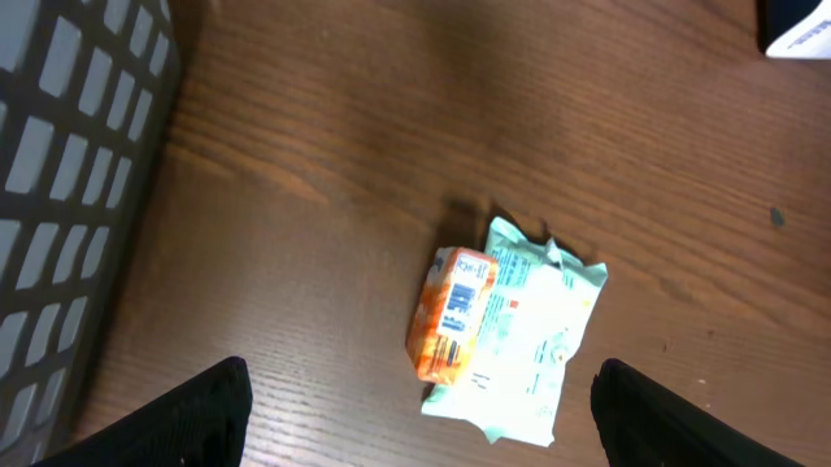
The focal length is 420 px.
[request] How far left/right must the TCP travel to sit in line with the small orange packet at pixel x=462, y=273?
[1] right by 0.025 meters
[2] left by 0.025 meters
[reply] 1
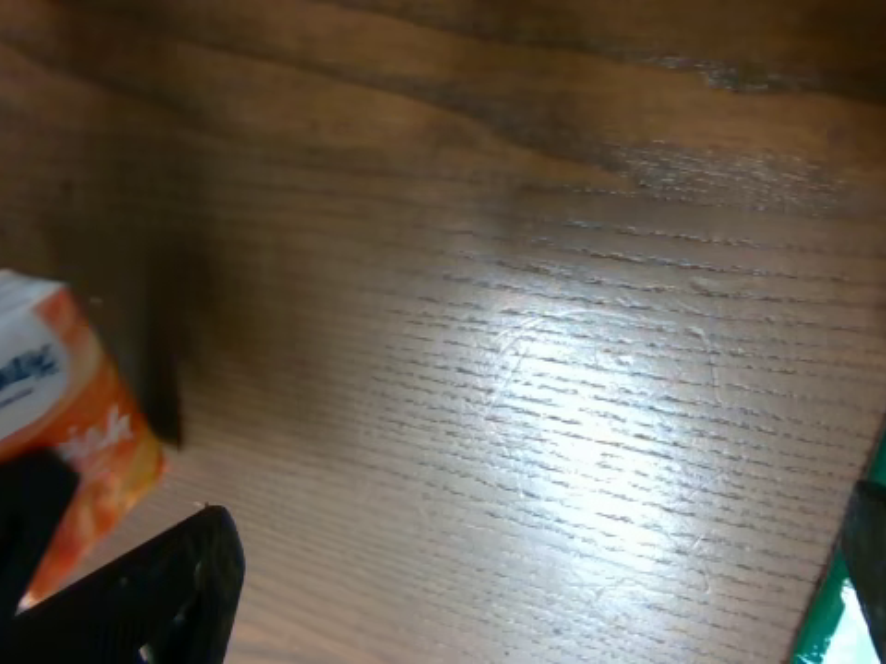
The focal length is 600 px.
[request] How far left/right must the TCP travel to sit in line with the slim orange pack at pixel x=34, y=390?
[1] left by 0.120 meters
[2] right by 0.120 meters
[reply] 1
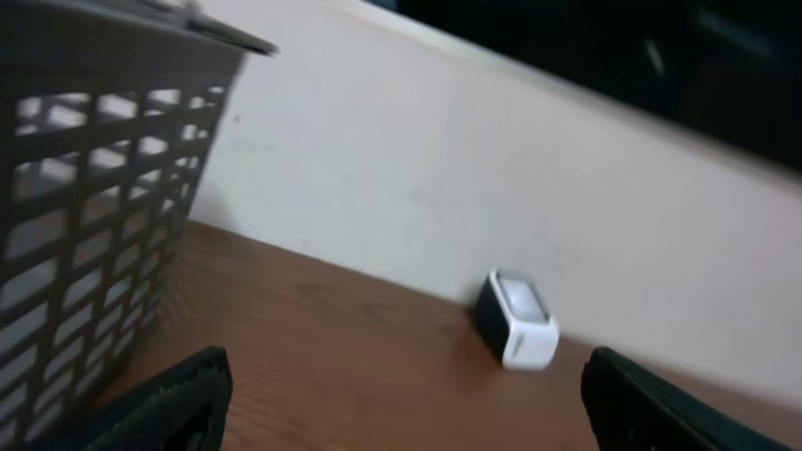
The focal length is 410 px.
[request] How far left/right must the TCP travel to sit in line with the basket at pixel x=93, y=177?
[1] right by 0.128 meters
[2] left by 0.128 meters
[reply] 2
